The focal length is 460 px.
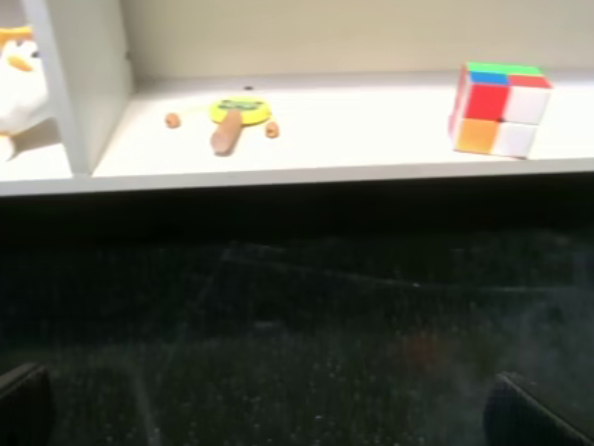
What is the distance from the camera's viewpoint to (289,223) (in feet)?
1.345

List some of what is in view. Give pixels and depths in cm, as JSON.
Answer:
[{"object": "rattle drum", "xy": [231, 118], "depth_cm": 34.9}, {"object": "cube", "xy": [500, 107], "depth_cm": 30.0}]

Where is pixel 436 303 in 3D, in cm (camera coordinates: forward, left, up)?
(33.0, -9.9, -5.8)

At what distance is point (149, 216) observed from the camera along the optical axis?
0.414 m

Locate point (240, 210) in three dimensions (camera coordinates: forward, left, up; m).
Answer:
(0.426, 0.053, 0.012)

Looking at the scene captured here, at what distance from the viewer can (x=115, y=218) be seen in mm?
410

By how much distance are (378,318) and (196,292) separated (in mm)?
132

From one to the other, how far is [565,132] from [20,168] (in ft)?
1.298

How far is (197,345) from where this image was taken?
29.2 cm

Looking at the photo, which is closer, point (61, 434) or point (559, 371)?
point (61, 434)

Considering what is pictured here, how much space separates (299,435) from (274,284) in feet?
0.403

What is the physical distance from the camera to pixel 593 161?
32.4cm

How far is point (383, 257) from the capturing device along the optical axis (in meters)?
0.371

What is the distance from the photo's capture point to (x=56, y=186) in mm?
289

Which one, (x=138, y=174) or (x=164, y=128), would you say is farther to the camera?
(x=164, y=128)

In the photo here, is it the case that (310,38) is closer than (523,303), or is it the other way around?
(523,303)

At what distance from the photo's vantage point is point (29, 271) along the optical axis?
1.132ft

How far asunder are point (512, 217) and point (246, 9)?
31.0 cm
